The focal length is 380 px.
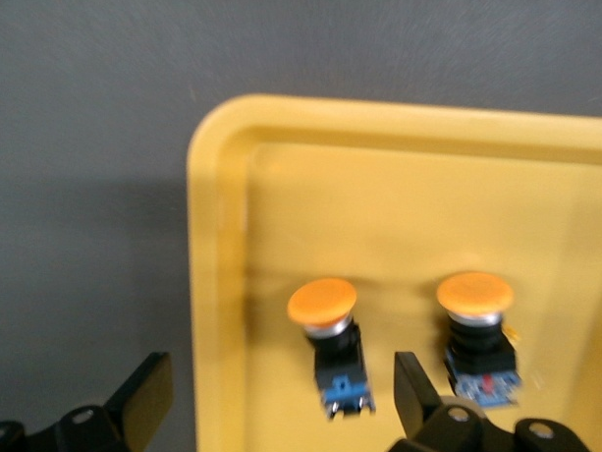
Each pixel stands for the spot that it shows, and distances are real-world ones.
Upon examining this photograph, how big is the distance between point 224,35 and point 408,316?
19.8 cm

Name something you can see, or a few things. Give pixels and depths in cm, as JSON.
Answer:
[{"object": "tray", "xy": [215, 241], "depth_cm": 20.5}, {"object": "buttons", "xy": [326, 333], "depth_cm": 20.6}]

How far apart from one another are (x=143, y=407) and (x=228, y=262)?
10.3 centimetres

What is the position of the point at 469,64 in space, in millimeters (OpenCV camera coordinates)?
(89, -85, 200)

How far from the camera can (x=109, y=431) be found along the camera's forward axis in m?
0.096

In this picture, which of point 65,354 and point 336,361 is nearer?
point 336,361

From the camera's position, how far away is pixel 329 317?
202 millimetres

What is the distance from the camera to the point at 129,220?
23.9 cm

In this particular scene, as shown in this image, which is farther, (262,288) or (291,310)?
(262,288)

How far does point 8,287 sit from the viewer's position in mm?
259

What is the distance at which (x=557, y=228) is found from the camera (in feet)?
0.716

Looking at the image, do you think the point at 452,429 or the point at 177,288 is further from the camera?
the point at 177,288

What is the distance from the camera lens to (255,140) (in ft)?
0.676

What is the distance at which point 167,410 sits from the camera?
0.147m

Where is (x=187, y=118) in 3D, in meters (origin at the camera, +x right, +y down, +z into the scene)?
(-0.065, -0.062, 0.219)

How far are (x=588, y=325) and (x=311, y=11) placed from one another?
0.248m

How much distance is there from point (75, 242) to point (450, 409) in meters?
0.239

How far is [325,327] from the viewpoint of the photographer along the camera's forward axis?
0.672 feet
